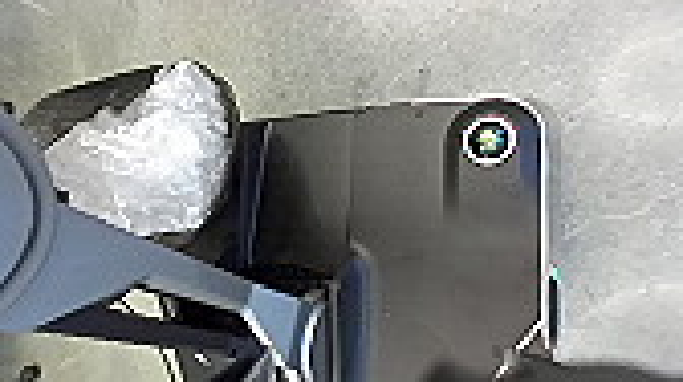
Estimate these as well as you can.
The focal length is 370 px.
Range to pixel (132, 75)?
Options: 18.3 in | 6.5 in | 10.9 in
18.3 in

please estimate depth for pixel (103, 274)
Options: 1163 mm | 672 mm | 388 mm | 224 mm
224 mm

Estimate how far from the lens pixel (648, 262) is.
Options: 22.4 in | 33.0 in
22.4 in

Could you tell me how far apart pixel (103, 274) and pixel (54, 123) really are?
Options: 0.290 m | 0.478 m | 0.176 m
0.290 m

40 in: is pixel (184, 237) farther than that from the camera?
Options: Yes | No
No

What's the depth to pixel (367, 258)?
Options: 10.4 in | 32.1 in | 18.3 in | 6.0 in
18.3 in

